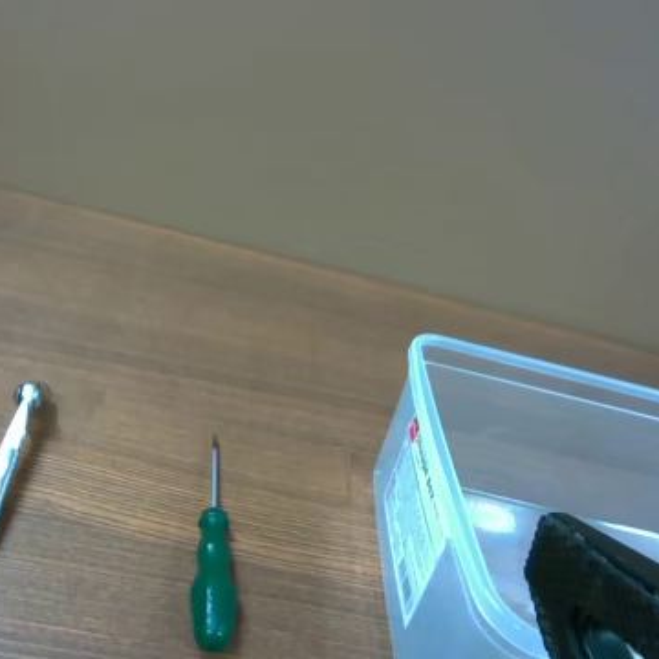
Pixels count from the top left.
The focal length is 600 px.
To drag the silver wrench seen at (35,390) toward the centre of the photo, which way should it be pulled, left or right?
right

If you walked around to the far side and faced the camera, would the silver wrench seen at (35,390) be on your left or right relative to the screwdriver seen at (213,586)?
right

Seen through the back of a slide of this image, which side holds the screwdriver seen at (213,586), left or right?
right

